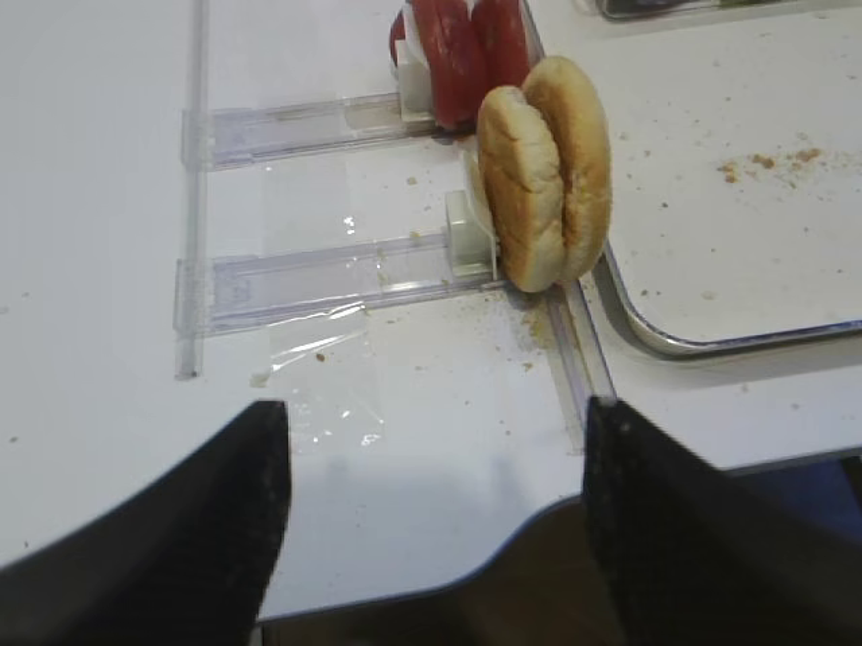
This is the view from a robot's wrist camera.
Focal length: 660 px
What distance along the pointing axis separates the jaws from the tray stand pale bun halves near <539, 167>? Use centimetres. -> 13.8 cm
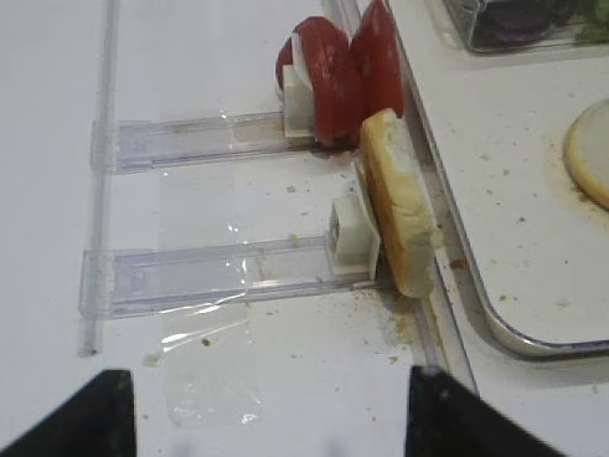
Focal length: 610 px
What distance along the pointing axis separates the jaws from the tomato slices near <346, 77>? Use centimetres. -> 25.2 cm
